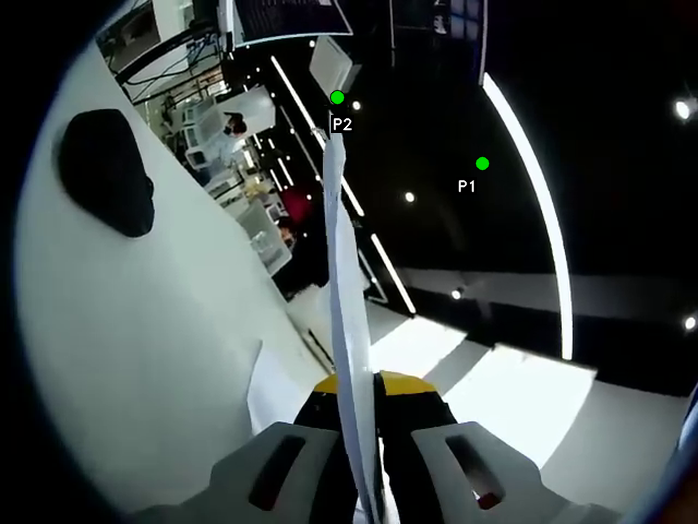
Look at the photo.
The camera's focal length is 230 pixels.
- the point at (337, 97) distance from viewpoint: 8.8 ft
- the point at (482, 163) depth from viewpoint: 6.7 ft
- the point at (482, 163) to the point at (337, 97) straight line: 7.3 ft
